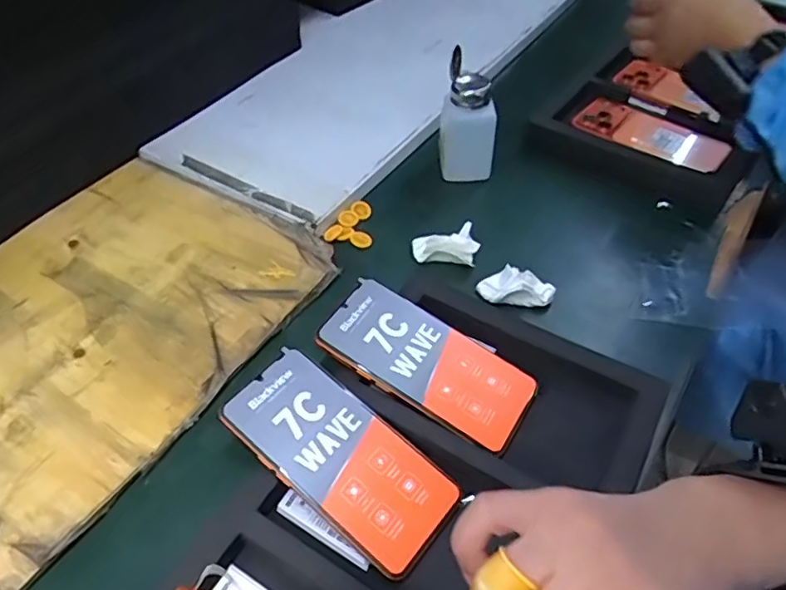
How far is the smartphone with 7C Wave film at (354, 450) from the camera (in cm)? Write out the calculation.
Edge pixels: (252, 380), (428, 541)
Physical size parallel to the image plane ≈ 15.9 cm
Size in the image = √((428 − 252)² + (541 − 380)²) = 239 px
Focal length ≈ 590 px
Distance = focal length × physical size ÷ size in the image = 590 × 15.9 ÷ 239 = 39.3 cm
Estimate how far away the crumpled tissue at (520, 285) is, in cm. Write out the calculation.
Edge pixels: (477, 283), (556, 291)
Physical size parallel to the image plane ≈ 6.7 cm
Size in the image = √((556 − 477)² + (291 − 283)²) = 79 px
Distance = focal length × physical size ÷ size in the image = 590 × 6.7 ÷ 79 = 50.0 cm
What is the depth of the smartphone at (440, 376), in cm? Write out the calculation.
Edge pixels: (336, 310), (519, 421)
Physical size parallel to the image plane ≈ 15.9 cm
Size in the image = √((519 − 336)² + (421 − 310)²) = 214 px
Distance = focal length × physical size ÷ size in the image = 590 × 15.9 ÷ 214 = 43.8 cm
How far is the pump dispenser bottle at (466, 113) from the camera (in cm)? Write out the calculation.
Edge pixels: (459, 44), (449, 182)
Physical size parallel to the image plane ≈ 13.4 cm
Size in the image = √((459 − 449)² + (182 − 44)²) = 138 px
Distance = focal length × physical size ÷ size in the image = 590 × 13.4 ÷ 138 = 57.3 cm
